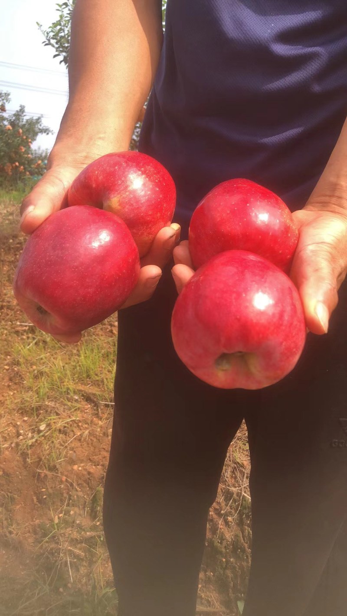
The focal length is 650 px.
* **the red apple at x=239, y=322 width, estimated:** 3.3 inches.
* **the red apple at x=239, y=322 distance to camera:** 15.3 inches.
